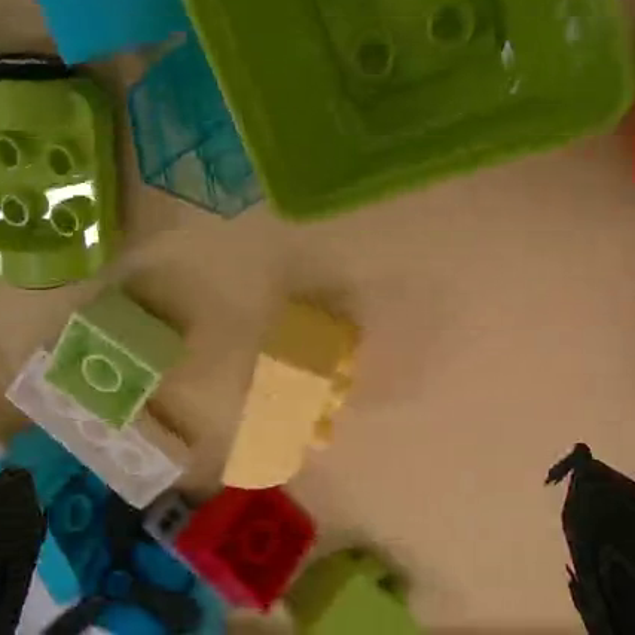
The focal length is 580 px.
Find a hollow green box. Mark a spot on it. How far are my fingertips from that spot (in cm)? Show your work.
Where the fingertips would meet: pixel (302, 494), depth ~ 9.5 cm
Hollow green box: pixel (113, 353), depth ~ 17.6 cm
Ahead = object depth - fingertip depth = 17.6 - 9.5 = 8.1 cm
Right of the fingertips ~ -5.7 cm
Down from the fingertips ~ -1.3 cm
Straight-line distance = sqrt(ahead**2 + right**2 + down**2) = sqrt(8.1**2 + (-5.7)**2 + (-1.3)**2) = 10.0 cm
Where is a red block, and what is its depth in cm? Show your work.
Position in the image: (246, 542)
Opposite edges: (211, 583), (288, 498)
Size in the image = sqrt((288 - 211)**2 + (583 - 498)**2) = 115 px
Actual size ~ 3.8 cm
Distance = focal length * actual size / size in the image = 580 * 3.8 / 115 = 19.2 cm
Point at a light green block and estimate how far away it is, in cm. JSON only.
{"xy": [348, 594], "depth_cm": 19.6}
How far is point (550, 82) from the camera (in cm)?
10.9
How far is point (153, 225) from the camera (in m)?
0.177
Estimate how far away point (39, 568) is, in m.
0.201
